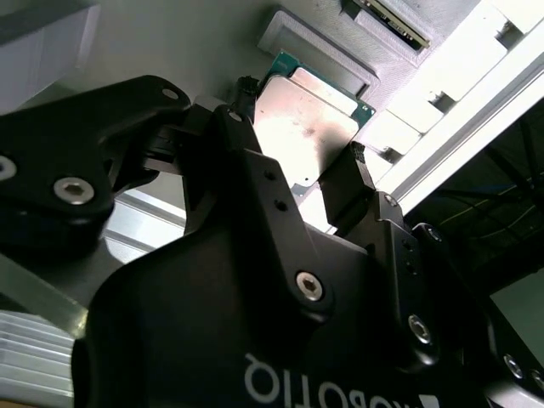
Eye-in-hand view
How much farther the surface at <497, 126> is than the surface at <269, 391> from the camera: 0.133 meters.
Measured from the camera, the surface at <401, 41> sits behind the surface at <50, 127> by 0.063 meters.
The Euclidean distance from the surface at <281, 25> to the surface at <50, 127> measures 0.107 meters.
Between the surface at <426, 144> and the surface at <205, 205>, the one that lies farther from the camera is the surface at <426, 144>.
